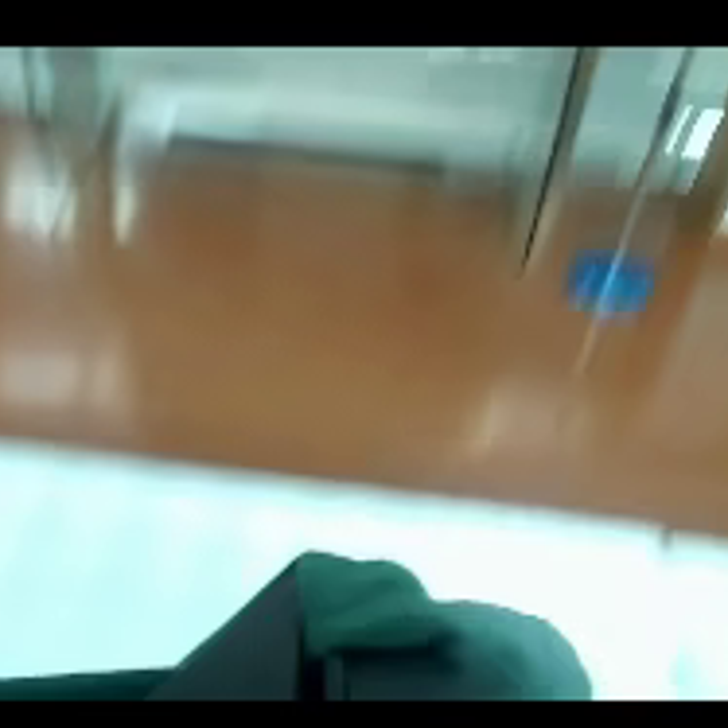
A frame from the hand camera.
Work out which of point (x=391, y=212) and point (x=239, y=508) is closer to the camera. point (x=239, y=508)
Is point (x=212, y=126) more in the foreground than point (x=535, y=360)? No
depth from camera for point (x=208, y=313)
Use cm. 100.6
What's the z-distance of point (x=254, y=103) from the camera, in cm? 126.8
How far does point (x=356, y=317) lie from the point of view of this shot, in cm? 103.1
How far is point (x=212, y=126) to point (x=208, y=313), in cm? 40.0
